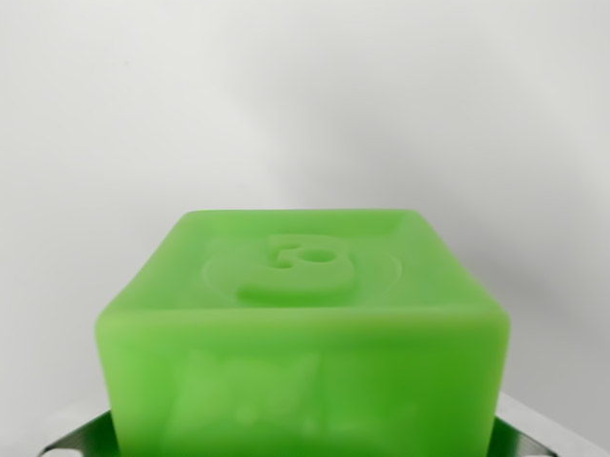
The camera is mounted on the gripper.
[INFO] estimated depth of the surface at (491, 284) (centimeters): 23.6
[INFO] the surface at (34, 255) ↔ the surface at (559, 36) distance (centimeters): 25.4
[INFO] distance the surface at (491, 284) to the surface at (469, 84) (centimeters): 9.5
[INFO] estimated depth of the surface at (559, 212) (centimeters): 22.6
